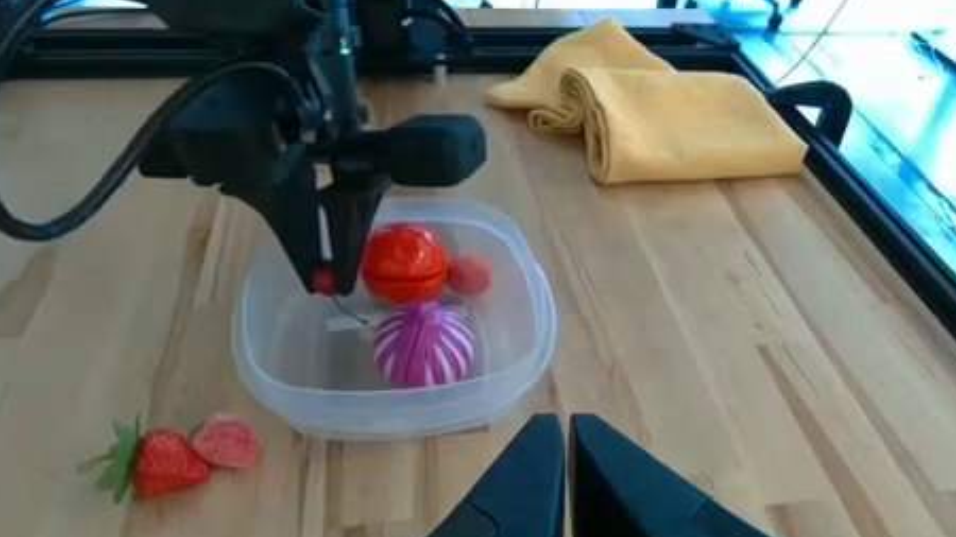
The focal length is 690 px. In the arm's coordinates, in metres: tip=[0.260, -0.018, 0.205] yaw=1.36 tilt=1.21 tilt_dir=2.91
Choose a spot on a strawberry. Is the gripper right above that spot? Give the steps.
Strawberry: at (156, 457)
Spot straight below the gripper: below the picture
Gap right in the picture ≈ -0.170 m
Gap up in the picture ≈ 0.136 m
Picture right, in the arm's axes = (cos(yaw), sin(yaw)) = (cos(1.36), sin(1.36)) = (0.209, 0.978)
Picture up, in the arm's axes = (-sin(yaw), cos(yaw)) = (-0.978, 0.209)
Move = gap right × picture right + gap up × picture up = -0.170 × (0.209, 0.978) + 0.136 × (-0.978, 0.209) = (-0.169, -0.138) m
Target = tip + move = (0.260, -0.018) + (-0.169, -0.138) = (0.091, -0.156) m
Length of the move = √((-0.169)² + (-0.138)²) = 0.218 m
Lined up (within 0.02 m)? 0.218 ≥ 0.02, so no
